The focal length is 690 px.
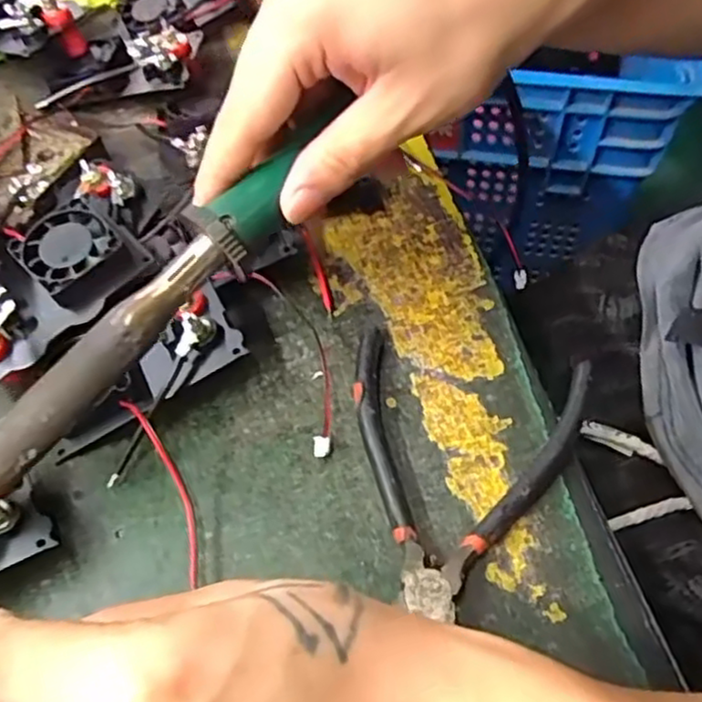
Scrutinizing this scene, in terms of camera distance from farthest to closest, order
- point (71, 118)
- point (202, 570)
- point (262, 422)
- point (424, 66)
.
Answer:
point (71, 118) > point (262, 422) > point (202, 570) > point (424, 66)

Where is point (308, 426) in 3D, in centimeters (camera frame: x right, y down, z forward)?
(-1.9, 3.4, 30.8)

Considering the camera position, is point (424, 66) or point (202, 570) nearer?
point (424, 66)

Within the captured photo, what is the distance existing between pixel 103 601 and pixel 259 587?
114 millimetres

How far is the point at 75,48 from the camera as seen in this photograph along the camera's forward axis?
1.408 ft

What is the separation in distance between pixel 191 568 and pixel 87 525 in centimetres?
5.0

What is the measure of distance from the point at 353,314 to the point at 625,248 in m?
0.235

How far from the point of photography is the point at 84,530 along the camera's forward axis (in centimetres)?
28.3

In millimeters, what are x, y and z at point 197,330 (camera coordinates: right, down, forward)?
(-65, -8, 301)

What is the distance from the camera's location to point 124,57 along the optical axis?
422 millimetres

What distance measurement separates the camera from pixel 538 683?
0.173 m

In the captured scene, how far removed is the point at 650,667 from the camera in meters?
0.241

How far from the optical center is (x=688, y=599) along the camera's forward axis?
1.099 ft

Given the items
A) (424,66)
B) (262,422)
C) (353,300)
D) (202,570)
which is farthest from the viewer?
(353,300)

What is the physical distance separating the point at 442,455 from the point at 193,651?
0.545 ft

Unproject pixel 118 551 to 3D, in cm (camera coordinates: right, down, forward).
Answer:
(-9.3, 8.1, 27.6)

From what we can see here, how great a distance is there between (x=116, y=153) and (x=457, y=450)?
0.265m

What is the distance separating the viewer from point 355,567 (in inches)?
10.59

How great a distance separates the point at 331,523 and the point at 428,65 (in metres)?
0.174

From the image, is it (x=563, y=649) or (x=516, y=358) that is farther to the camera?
(x=516, y=358)

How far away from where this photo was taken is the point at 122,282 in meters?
0.323

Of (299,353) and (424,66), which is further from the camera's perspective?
(299,353)

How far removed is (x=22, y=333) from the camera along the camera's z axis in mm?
313
